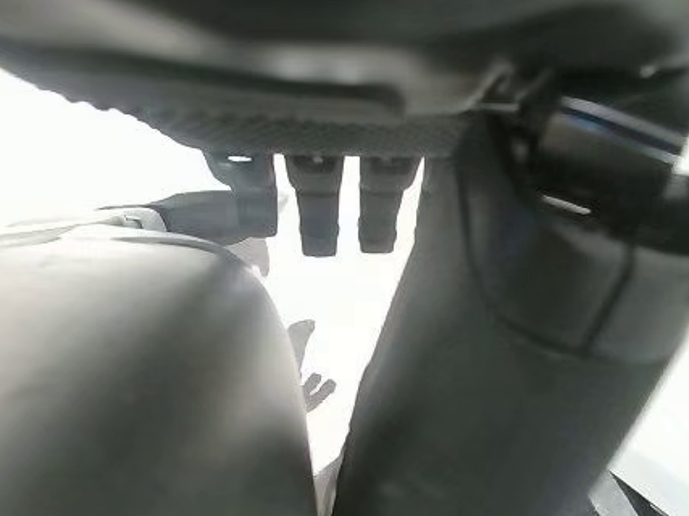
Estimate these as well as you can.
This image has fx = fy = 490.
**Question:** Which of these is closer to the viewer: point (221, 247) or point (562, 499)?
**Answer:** Point (562, 499).

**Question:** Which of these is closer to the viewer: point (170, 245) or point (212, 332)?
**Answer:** Point (212, 332).

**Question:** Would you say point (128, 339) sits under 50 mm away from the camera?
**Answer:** Nope.

